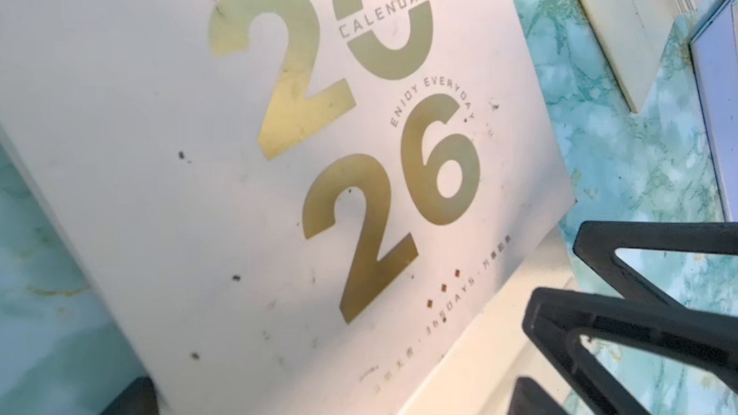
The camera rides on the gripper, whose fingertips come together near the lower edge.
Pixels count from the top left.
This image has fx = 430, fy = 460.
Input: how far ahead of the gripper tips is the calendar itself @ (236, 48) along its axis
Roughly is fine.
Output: 4 cm.
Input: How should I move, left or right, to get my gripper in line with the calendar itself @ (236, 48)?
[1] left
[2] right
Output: 1
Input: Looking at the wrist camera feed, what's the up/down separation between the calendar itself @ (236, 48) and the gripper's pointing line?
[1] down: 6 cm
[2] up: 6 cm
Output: 2
